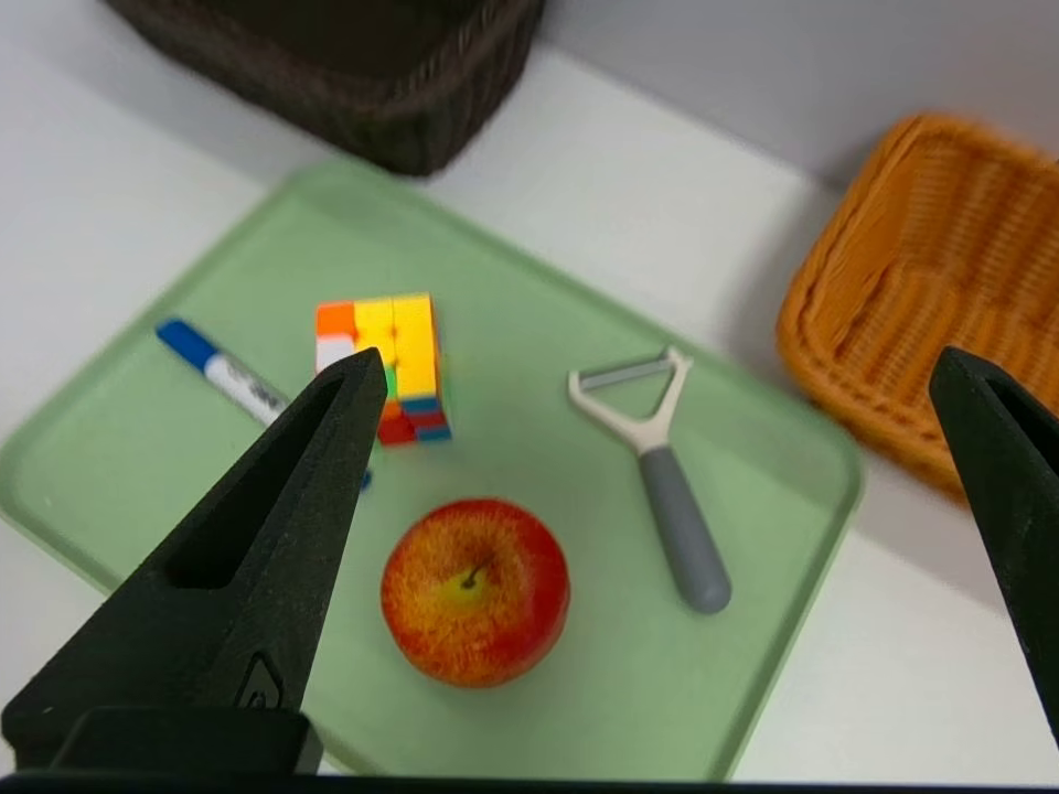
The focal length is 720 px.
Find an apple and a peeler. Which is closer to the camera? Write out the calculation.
Apple: pixel (478, 569), depth: about 28.7 cm
Peeler: pixel (693, 555), depth: about 34.4 cm
Comparison: 28.7 < 34.4
Closer to the camera: apple
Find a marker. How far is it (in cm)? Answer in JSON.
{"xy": [242, 387], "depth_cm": 36.9}
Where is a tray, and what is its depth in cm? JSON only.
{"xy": [639, 701], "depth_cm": 33.2}
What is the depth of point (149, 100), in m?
0.471
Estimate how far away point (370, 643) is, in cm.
33.6
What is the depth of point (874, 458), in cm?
39.5
